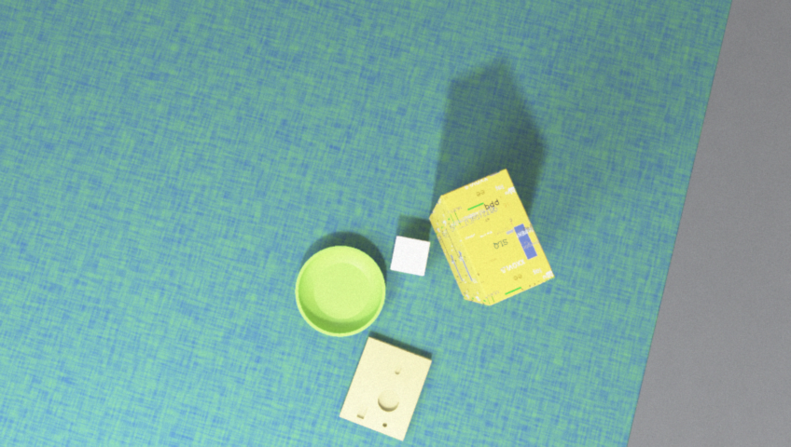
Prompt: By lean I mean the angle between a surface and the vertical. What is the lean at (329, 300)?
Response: 90°

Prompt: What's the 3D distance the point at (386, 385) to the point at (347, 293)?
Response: 11 centimeters

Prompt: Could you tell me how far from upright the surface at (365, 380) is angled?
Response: 90°

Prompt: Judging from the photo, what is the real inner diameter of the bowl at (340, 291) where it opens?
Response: 9 centimeters

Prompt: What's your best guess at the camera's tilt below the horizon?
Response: 84°

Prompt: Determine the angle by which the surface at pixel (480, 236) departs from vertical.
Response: 90°

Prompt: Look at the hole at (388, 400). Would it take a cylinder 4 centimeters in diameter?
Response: No

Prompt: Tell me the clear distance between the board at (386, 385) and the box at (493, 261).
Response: 7 centimeters

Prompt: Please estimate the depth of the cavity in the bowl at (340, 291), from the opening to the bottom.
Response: 2 centimeters

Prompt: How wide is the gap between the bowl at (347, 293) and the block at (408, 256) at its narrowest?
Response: 1 centimeter

